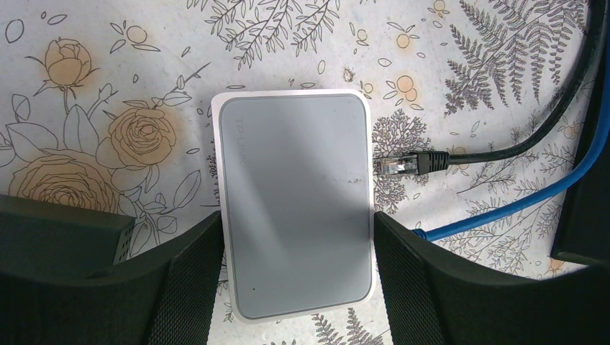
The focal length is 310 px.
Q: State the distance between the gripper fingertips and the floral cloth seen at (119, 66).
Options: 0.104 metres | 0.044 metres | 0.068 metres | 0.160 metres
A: 0.104 metres
